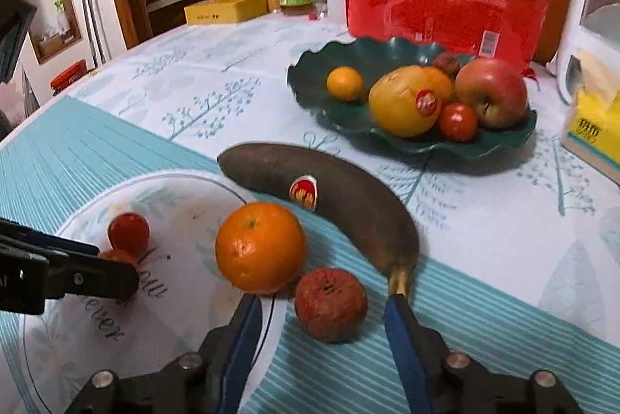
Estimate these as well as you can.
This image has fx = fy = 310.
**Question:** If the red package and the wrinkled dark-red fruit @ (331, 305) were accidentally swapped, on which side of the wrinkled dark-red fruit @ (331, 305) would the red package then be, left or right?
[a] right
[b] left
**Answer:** b

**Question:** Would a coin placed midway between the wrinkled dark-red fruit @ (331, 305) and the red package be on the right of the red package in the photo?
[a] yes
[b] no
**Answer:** b

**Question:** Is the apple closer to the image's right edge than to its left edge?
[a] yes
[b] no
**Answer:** a

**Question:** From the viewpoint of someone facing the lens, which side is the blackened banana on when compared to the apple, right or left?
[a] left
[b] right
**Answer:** b

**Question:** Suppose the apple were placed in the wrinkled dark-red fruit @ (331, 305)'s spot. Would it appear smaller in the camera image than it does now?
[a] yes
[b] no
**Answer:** b

